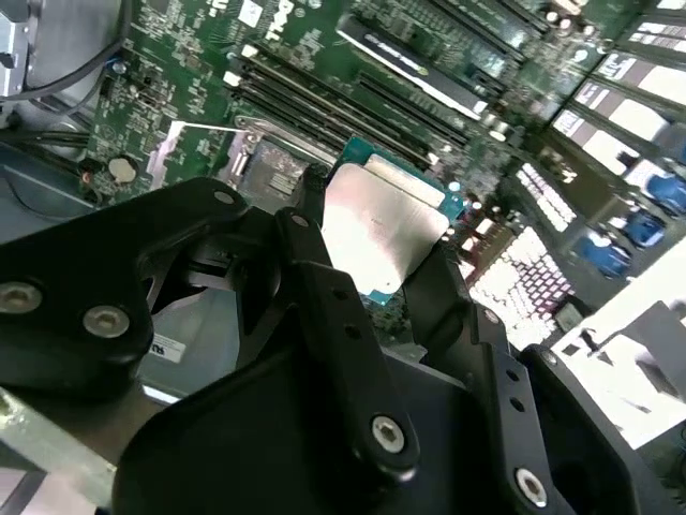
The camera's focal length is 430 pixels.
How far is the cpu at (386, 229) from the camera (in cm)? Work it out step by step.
Real span ≈ 4.2 cm
Opposite edges: (324, 192), (428, 255)
Span in pixels = √((428 - 324)² + (255 - 192)²) = 122 px
Distance from the camera = focal length × real span / span in pixels = 430 × 4.2 / 122 = 14.8 cm
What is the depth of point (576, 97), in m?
0.29
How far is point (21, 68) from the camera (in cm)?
22.4
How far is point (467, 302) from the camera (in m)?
0.12
